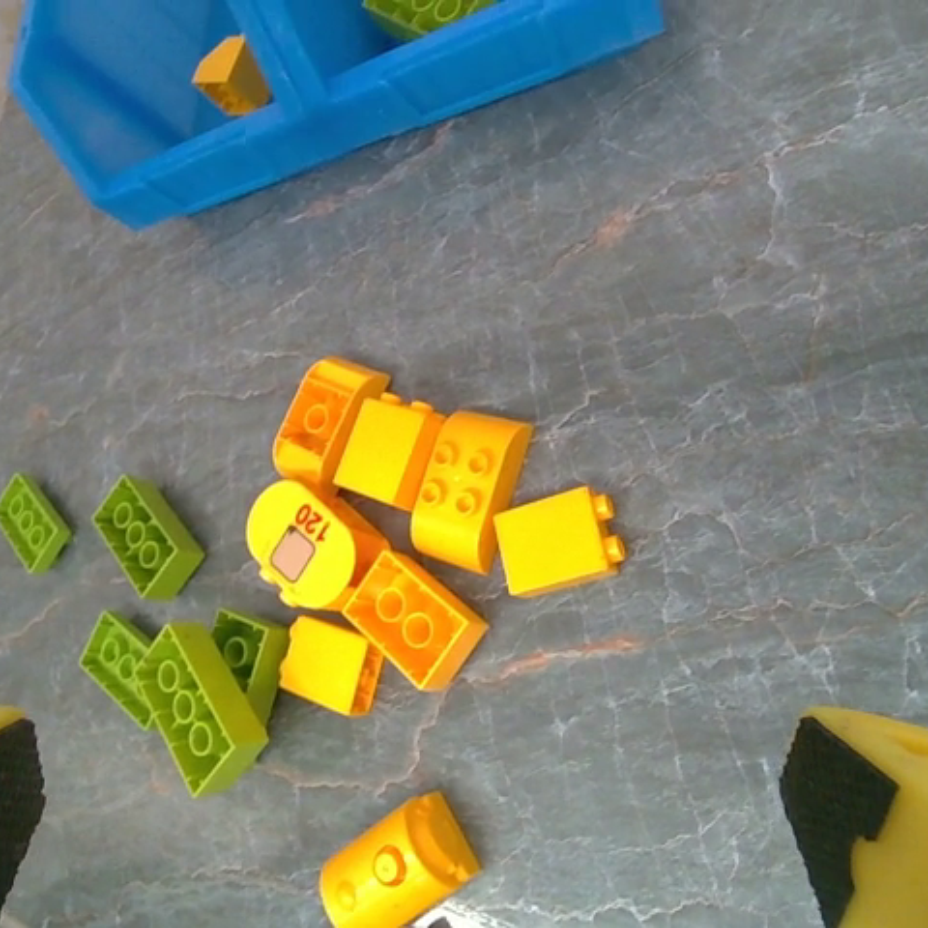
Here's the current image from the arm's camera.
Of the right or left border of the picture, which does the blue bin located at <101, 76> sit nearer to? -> left
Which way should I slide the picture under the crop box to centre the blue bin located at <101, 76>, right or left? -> right
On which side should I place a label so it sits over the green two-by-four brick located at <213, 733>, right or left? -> left
